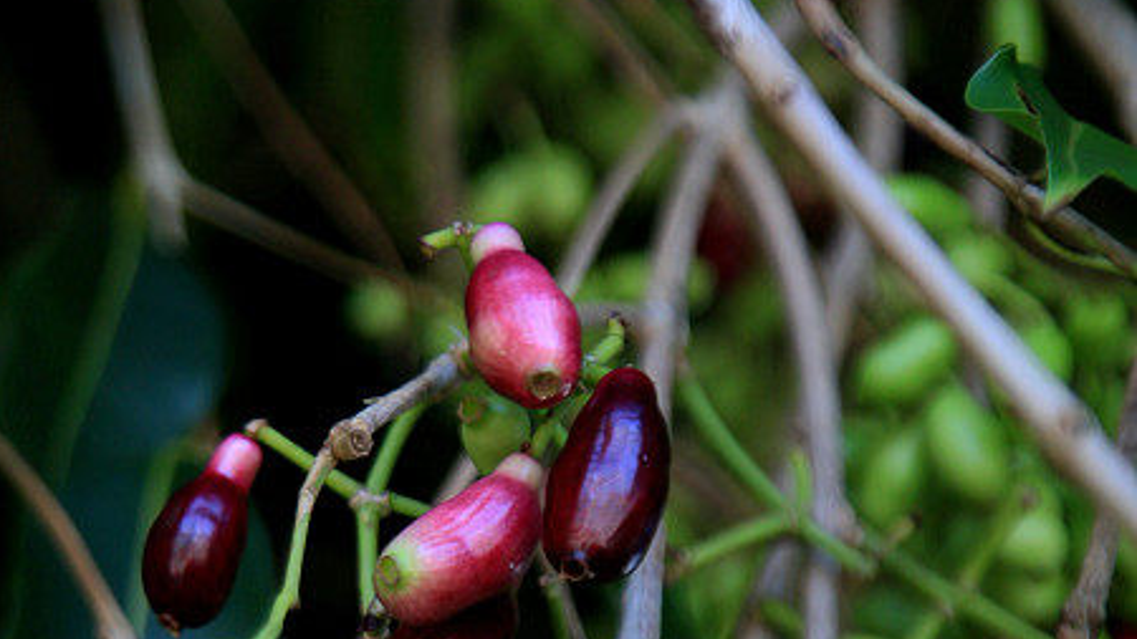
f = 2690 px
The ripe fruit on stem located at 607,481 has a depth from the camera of 27.2 cm.
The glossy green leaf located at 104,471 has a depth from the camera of 37.3 cm.
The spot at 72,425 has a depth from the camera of 38.0 cm.
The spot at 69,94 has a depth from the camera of 52.2 cm.
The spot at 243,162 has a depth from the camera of 53.5 cm.
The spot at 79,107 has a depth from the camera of 52.2 cm.
